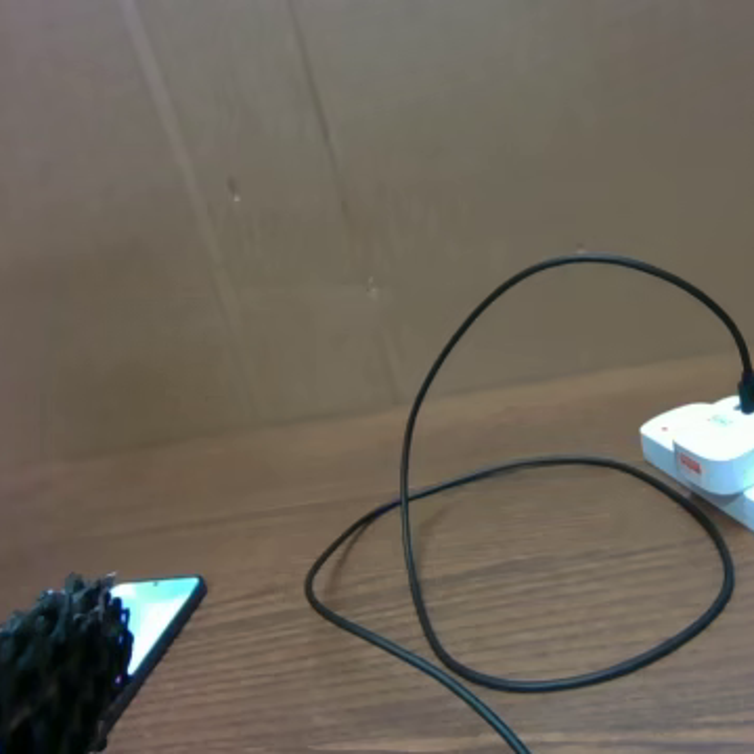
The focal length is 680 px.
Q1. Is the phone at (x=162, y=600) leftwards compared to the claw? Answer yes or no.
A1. yes

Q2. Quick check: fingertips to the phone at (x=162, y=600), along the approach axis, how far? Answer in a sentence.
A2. Measured along the approach axis, the fingertips are short of the phone at (x=162, y=600) by 26.7 cm.

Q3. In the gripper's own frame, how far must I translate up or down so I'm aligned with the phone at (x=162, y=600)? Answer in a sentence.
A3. In gripper coordinates, the vertical correction needed to align with the phone at (x=162, y=600) is 24.6 cm down.

